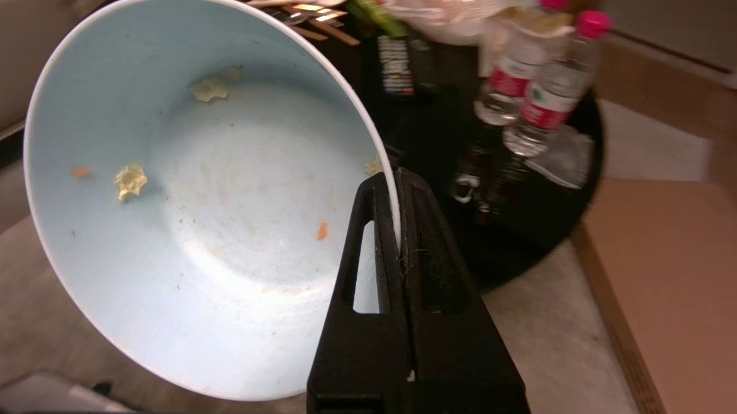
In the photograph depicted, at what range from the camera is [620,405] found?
0.87 metres

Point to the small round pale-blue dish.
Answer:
(206, 194)

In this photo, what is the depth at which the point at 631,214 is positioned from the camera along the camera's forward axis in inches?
41.90

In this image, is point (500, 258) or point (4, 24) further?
point (4, 24)

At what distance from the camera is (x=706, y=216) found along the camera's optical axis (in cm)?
107.2

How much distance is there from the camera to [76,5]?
0.94 meters

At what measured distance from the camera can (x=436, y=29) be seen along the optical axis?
2.407 feet

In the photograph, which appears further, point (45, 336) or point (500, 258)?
point (45, 336)

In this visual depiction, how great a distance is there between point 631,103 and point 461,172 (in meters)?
1.25

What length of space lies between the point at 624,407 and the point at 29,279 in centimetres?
130.2

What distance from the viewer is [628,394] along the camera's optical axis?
2.913ft

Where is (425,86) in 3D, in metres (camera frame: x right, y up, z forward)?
(0.091, 0.196, 0.665)

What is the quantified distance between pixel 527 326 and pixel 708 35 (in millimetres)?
1691

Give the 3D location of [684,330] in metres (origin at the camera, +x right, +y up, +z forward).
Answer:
(0.674, -0.264, 0.888)

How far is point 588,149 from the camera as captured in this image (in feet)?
2.06

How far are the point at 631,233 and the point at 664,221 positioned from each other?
104mm

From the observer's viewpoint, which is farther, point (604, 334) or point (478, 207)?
point (604, 334)

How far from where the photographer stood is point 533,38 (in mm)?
564
